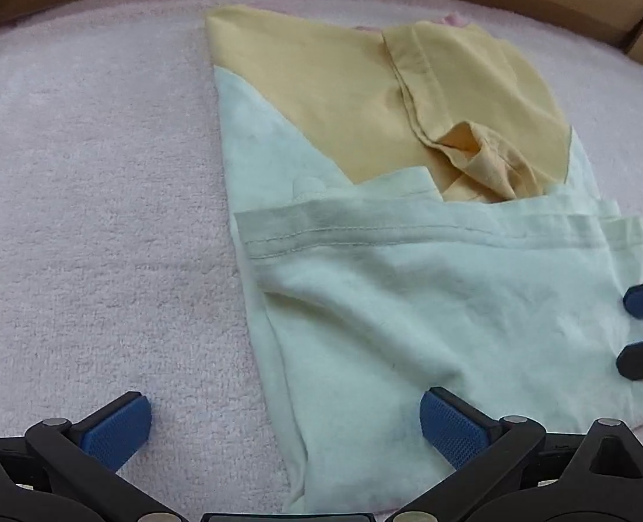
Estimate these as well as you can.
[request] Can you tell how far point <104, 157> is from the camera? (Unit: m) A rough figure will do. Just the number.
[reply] 0.19
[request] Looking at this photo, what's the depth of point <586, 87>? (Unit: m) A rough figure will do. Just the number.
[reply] 0.30
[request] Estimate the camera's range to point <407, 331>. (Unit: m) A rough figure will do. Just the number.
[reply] 0.15
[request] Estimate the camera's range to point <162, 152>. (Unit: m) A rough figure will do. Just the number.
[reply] 0.20
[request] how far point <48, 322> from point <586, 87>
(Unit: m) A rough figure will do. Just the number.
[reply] 0.41
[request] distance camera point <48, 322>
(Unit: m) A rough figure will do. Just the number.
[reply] 0.15
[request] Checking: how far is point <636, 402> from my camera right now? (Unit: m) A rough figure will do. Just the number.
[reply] 0.16
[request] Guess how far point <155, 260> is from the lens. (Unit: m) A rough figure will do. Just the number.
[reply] 0.17
